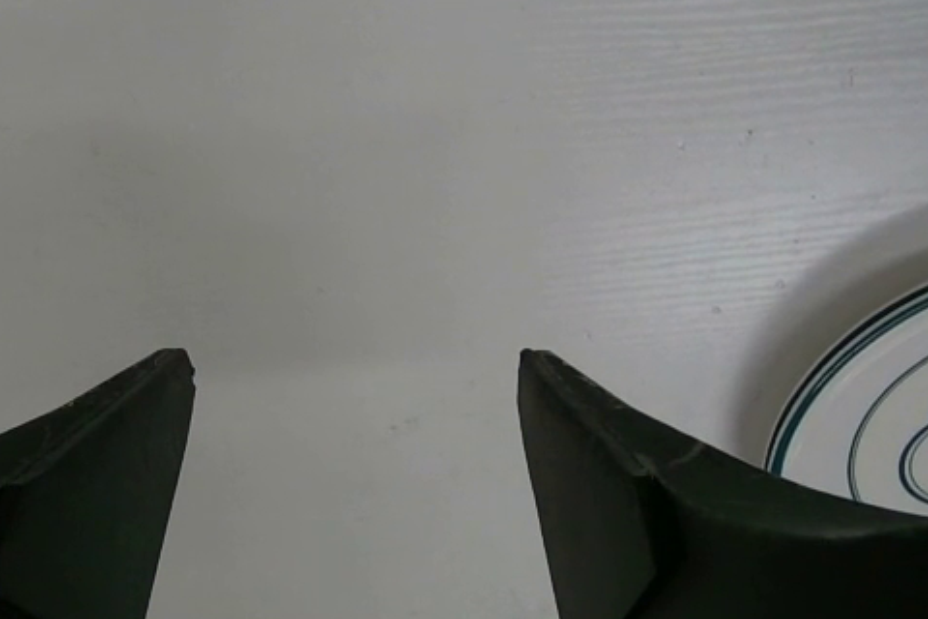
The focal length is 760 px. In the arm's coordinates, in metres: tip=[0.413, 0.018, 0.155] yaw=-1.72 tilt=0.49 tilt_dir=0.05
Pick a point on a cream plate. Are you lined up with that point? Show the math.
Cream plate: at (886, 426)
Where the gripper would land: (402, 177)
Gap right in the image ≈ 0.195 m
Gap up in the image ≈ -0.097 m
Image right, in the arm's axes = (cos(yaw), sin(yaw)) = (cos(-1.72), sin(-1.72)) = (-0.149, -0.989)
Image up, in the arm's axes = (-sin(yaw), cos(yaw)) = (0.989, -0.149)
Move = gap right * image right + gap up * image up = 0.195 * (-0.149, -0.989) + (-0.097) * (0.989, -0.149) = (-0.125, -0.178) m
Target = tip + move = (0.413, 0.018) + (-0.125, -0.178) = (0.288, -0.160) m
Distance to move = sqrt((-0.125)^2 + (-0.178)^2) = 0.218 m
Lined up (within 0.02 m)? 0.218 >= 0.02, so no
